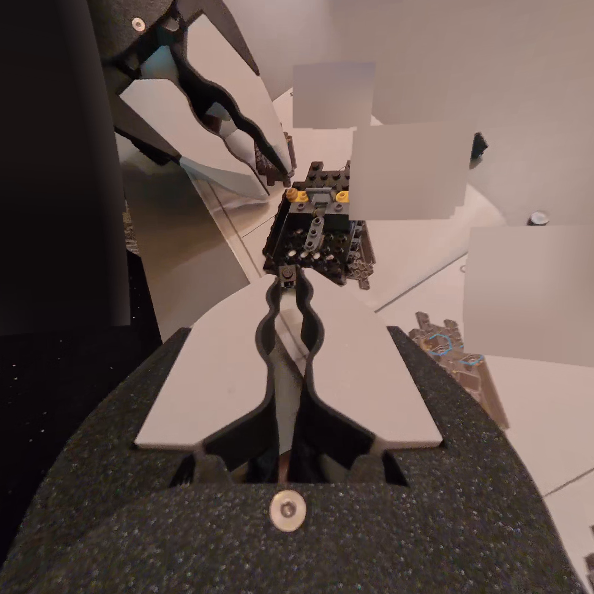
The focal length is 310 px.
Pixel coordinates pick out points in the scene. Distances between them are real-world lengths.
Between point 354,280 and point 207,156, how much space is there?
111 mm

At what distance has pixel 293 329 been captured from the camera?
0.171m

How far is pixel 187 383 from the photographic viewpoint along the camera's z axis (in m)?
0.076

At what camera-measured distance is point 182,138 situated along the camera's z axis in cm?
17.2

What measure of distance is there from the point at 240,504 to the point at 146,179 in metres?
0.275

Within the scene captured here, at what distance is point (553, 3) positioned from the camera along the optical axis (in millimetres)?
195

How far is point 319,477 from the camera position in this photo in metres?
0.142

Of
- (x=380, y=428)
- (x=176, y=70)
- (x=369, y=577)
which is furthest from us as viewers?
(x=176, y=70)

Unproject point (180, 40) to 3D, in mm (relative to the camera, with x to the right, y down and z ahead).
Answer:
(-66, -144, 173)

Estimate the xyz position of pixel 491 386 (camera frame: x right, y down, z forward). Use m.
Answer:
(0.085, 0.039, 0.134)

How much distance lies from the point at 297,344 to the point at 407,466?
11.1 cm

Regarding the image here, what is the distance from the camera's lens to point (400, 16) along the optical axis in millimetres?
233

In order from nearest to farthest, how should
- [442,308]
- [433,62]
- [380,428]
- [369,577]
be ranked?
1. [369,577]
2. [380,428]
3. [442,308]
4. [433,62]

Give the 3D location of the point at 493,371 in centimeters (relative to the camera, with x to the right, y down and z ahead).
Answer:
(8.7, 3.3, 13.6)

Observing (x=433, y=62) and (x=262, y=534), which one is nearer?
(x=262, y=534)

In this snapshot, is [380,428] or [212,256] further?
[212,256]

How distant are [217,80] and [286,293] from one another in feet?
0.416

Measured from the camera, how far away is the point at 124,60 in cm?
15.9

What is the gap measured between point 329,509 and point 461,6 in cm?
31.1

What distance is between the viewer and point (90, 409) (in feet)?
0.535

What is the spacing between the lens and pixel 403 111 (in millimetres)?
202

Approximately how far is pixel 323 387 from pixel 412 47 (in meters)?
0.255

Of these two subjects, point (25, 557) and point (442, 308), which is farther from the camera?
point (442, 308)
